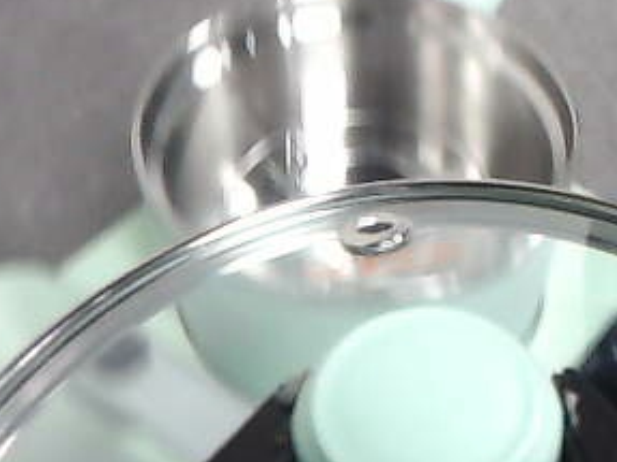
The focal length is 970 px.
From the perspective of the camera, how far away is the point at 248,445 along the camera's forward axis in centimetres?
10.4

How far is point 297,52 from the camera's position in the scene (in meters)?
0.397

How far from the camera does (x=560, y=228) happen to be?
184 mm

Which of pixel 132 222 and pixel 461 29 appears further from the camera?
pixel 132 222

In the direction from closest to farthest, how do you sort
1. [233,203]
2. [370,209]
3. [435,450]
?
[435,450], [370,209], [233,203]

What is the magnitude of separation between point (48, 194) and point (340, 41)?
0.639 feet

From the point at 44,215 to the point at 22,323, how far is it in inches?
6.06

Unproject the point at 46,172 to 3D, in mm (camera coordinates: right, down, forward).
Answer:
(-134, -31, 526)

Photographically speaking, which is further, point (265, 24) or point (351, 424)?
point (265, 24)

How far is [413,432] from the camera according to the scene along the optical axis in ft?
0.345

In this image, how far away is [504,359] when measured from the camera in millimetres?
111

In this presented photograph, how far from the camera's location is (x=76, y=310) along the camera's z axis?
0.582 feet

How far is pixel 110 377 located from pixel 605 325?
0.257 metres

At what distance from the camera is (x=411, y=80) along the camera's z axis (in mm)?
404

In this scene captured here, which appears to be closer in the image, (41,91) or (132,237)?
(132,237)

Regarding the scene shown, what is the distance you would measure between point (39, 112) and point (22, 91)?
22 millimetres

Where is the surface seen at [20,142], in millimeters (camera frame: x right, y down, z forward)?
(-151, -48, 541)

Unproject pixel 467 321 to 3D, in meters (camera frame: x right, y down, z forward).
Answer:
(0.019, 0.011, 0.116)

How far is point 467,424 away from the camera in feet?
0.346

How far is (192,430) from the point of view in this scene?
0.179 meters

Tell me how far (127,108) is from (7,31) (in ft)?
0.337

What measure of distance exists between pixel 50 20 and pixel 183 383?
0.470m

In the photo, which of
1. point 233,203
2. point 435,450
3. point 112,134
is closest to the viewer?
point 435,450
